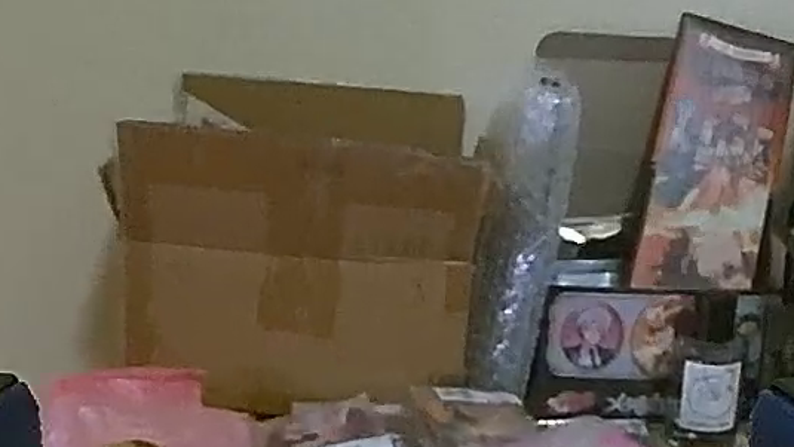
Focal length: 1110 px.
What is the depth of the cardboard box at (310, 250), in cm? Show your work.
True span ≈ 19.1 cm
Opposite edges: (121, 235), (471, 263)
Apparent span = √((471 - 121)² + (263 - 235)²) = 351 px
Depth = focal length · true span / apparent span = 1110 · 19.1 / 351 = 60.4 cm
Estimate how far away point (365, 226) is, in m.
0.58
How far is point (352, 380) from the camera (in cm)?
60.2
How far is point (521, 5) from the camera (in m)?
0.72
